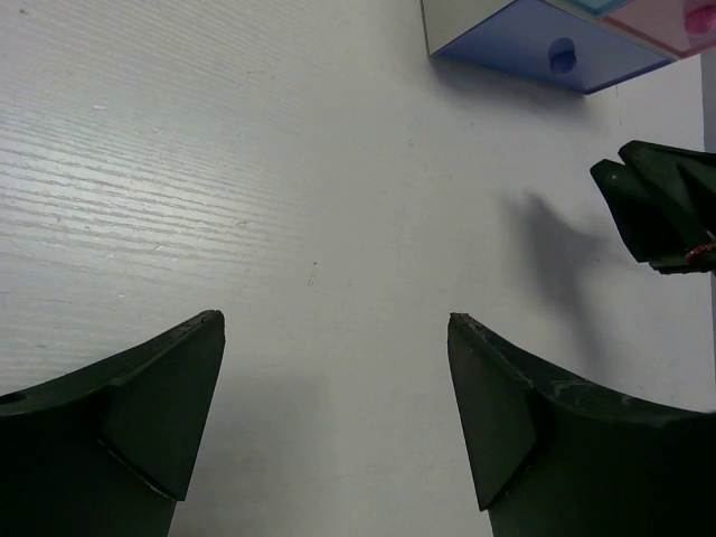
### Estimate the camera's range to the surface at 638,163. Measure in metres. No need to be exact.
0.28 m

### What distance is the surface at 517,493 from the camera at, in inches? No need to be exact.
3 in

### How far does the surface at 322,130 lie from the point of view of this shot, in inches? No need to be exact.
10 in

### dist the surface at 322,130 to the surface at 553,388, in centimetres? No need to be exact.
21 cm

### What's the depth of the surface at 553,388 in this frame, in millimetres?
81 mm

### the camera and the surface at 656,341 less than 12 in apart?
no

